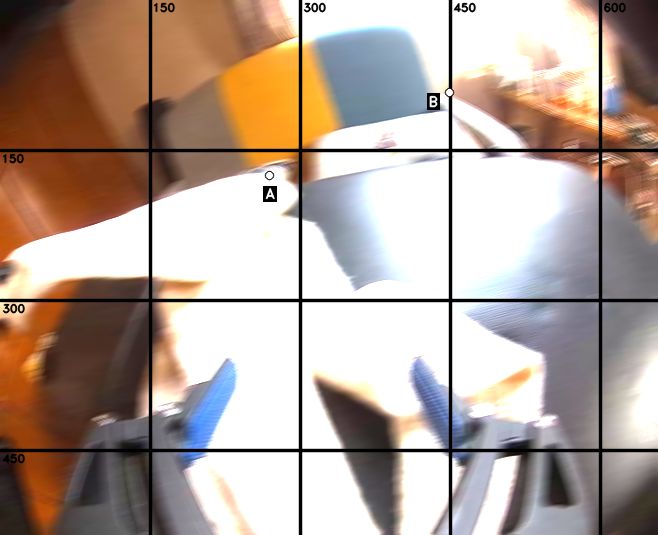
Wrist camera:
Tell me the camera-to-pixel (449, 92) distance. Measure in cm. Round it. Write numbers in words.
Seventy-seven centimetres.

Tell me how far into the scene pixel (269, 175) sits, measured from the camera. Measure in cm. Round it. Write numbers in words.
Seventy-seven centimetres.

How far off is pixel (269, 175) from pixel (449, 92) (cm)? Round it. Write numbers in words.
Eighty-nine centimetres.

